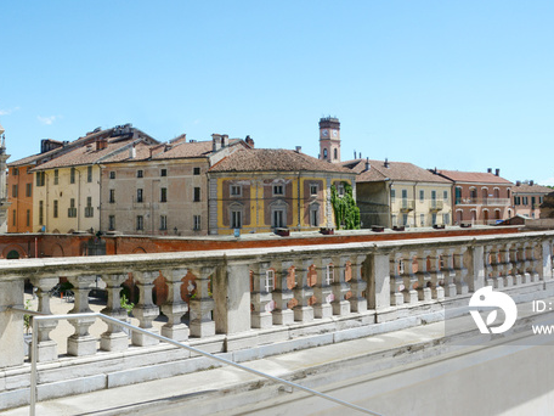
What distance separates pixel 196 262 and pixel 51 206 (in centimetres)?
5799

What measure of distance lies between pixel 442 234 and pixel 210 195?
24586 millimetres

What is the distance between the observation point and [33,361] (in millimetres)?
3004

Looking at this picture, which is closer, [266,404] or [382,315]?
[266,404]

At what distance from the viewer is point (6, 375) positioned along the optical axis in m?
3.30

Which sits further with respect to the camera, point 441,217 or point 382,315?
point 441,217

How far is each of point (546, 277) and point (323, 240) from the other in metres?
20.1

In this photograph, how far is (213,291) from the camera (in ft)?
15.0

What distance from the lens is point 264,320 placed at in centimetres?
471

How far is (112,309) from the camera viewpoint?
3885mm

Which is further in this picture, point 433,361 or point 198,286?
point 433,361

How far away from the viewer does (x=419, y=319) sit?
6091 millimetres

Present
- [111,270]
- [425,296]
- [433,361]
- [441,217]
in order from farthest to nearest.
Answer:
1. [441,217]
2. [425,296]
3. [433,361]
4. [111,270]

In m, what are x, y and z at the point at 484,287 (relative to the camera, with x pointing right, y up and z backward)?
(2.70, -1.04, -7.14)

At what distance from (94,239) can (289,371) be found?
3356cm

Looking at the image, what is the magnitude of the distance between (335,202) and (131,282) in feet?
86.8

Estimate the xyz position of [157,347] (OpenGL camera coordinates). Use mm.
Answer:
(-890, -1033, -3956)

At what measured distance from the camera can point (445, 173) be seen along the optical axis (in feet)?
239

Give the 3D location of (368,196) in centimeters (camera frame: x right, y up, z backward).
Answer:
(1094, 138, -6494)

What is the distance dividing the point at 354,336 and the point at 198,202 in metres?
44.7

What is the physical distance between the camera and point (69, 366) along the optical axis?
11.6ft

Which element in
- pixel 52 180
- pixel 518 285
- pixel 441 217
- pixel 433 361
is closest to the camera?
pixel 433 361

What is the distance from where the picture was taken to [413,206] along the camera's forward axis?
65885 mm
